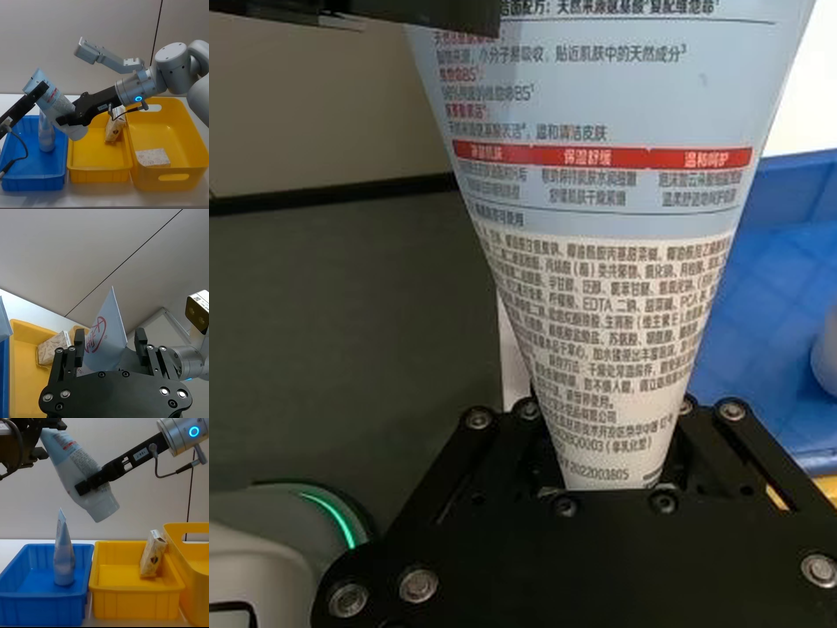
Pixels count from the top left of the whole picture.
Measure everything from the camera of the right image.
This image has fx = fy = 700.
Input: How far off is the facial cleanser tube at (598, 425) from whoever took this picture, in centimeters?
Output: Depth: 13cm.
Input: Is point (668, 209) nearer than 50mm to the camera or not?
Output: No.
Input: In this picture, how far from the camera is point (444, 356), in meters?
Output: Estimated at 1.25m.
